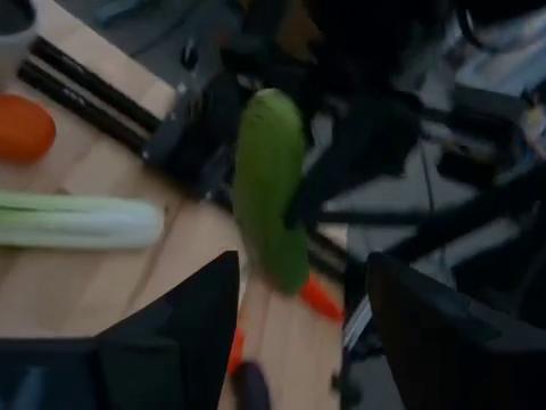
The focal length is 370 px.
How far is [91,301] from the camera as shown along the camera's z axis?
39.9 centimetres

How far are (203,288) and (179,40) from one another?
2.40 metres

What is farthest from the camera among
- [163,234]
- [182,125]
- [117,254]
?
[182,125]

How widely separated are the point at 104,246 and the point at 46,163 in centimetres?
13.3

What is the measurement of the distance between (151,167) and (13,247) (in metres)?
0.21

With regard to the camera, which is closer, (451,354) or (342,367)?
(451,354)

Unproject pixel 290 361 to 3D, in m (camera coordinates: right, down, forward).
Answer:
(0.025, 0.222, 0.519)

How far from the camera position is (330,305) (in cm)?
60.4

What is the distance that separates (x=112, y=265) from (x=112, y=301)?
43 millimetres

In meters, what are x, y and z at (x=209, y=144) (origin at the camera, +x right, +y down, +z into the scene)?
(-0.092, -0.089, 0.538)

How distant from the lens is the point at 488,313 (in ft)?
0.23

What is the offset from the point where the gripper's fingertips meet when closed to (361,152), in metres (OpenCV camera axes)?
(0.035, -0.048, 0.082)

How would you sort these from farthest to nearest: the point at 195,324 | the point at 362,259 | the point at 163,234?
the point at 362,259 → the point at 163,234 → the point at 195,324

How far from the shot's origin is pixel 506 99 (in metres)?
0.17

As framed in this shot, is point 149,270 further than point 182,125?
No

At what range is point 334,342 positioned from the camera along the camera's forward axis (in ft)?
1.95

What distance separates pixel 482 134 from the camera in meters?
0.19

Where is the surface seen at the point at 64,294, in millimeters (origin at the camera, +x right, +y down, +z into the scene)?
(-220, 94, 386)

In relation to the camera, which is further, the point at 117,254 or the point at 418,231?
the point at 418,231

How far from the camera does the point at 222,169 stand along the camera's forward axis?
572 millimetres

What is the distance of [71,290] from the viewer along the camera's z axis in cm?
39.3

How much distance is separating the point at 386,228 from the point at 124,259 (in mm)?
372

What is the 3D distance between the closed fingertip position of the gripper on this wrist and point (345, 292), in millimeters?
592

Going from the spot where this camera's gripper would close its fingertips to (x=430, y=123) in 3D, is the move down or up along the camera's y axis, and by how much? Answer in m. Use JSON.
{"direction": "up", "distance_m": 0.062}

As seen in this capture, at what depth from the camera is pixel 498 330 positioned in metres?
0.06

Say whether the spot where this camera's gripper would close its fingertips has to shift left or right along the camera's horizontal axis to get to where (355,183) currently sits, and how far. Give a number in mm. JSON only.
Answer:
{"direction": "right", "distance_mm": 35}

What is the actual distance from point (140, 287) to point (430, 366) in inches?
16.58
